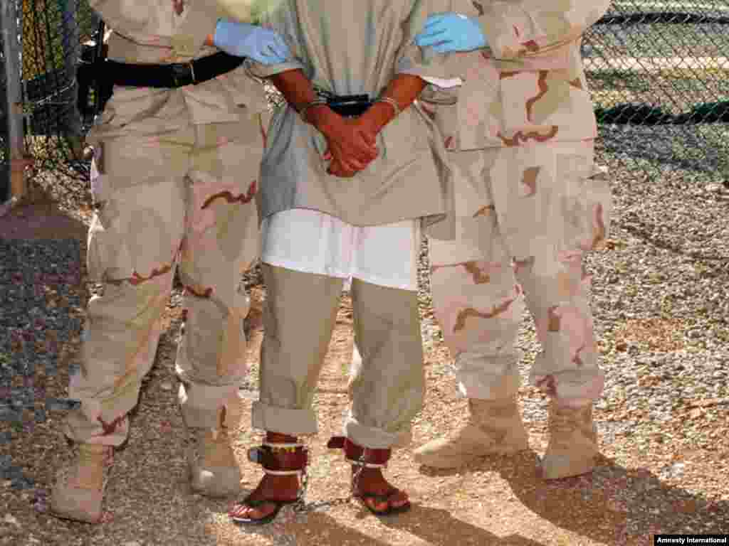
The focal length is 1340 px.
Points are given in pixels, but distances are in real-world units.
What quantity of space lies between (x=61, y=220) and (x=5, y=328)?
1.57 metres

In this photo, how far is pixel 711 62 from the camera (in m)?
11.1

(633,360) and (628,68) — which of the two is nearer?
(633,360)

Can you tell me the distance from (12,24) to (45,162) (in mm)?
1251

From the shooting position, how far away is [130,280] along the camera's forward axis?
11.1 feet

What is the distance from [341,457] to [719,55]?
9116 millimetres

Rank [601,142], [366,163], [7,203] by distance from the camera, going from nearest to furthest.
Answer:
1. [366,163]
2. [7,203]
3. [601,142]

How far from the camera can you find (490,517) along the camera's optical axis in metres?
3.67

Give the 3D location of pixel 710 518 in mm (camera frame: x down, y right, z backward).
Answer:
(670, 943, -3654)

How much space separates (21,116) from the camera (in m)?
6.49

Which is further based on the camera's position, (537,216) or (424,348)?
(424,348)

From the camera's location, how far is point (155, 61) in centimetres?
338

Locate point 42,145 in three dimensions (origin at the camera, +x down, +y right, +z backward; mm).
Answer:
(-721, -1816, -7566)

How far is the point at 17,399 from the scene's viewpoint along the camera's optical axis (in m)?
4.34

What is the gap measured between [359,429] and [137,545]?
64cm

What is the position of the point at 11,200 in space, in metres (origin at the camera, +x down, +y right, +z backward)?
(-0.36, -1.75, -6.65)

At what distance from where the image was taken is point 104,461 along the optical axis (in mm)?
3545

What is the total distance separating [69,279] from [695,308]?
8.62ft

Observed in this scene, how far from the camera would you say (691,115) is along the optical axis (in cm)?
888

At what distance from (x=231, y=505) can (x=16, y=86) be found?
11.2 feet

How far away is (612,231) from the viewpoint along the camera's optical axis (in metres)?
6.79

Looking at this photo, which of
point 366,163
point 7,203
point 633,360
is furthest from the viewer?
point 7,203

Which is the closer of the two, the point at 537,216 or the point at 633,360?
the point at 537,216
